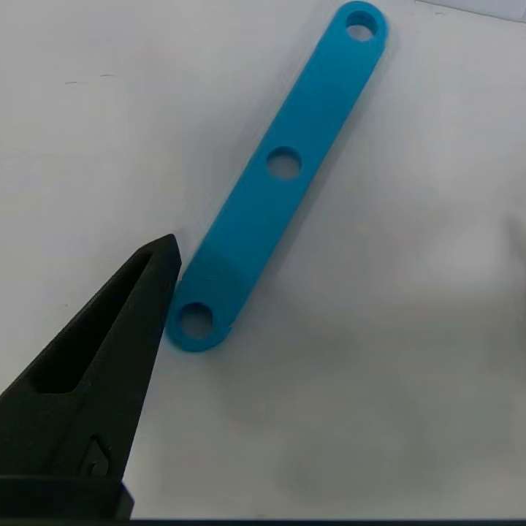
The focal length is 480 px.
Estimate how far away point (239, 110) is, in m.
0.150
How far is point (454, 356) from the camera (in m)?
0.148
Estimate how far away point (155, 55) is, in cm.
14.9
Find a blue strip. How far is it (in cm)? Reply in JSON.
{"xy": [236, 249], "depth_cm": 13.4}
